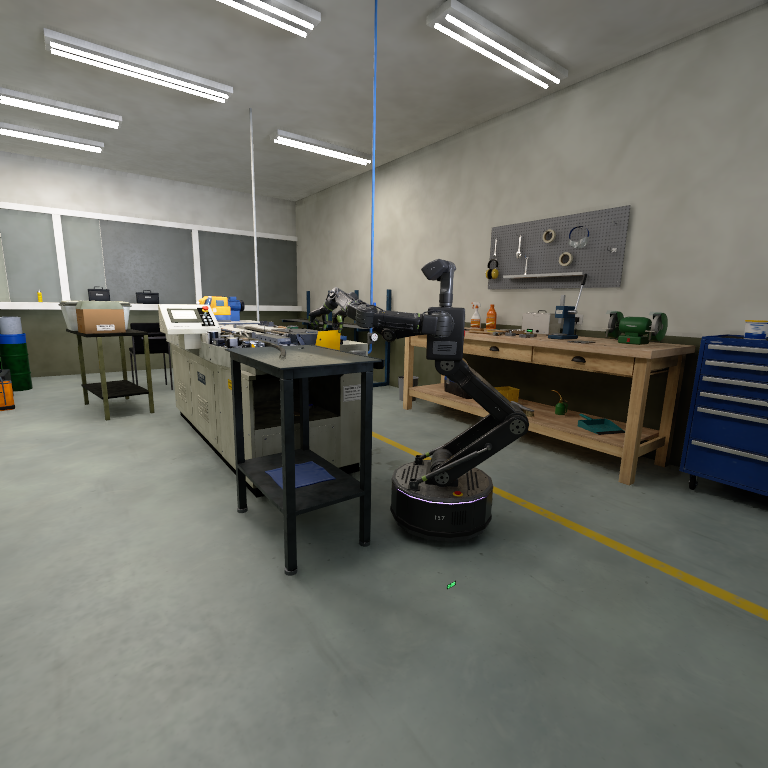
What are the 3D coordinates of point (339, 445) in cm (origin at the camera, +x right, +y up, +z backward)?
(-28.2, -39.0, -264.6)

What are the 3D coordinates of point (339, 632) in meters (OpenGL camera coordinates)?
(-0.154, -0.861, -1.445)

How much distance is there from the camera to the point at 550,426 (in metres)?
3.121

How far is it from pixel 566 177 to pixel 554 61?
821 mm

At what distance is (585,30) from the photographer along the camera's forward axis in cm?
272.7

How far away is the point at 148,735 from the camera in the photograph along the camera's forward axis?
1.091 meters

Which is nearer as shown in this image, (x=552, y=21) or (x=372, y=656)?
(x=372, y=656)

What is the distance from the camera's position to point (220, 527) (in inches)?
82.38

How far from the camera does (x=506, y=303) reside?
4.111m

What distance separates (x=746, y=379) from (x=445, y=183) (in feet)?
11.281

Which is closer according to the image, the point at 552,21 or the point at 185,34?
the point at 552,21

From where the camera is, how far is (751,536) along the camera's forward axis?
2.117 metres

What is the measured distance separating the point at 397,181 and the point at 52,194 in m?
4.645

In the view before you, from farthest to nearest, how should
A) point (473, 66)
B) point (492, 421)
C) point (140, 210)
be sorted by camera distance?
point (140, 210)
point (473, 66)
point (492, 421)

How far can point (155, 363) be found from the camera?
6.669 meters

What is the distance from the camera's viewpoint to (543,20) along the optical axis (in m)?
2.640

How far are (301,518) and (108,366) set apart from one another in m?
5.631

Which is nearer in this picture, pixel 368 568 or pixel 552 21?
pixel 368 568

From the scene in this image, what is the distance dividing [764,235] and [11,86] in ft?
19.394

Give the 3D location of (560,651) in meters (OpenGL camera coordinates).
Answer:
(0.586, -0.889, -1.385)

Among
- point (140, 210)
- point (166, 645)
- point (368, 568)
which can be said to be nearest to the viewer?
point (166, 645)

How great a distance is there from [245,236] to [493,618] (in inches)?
280.77

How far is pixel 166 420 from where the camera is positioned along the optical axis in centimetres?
390.0
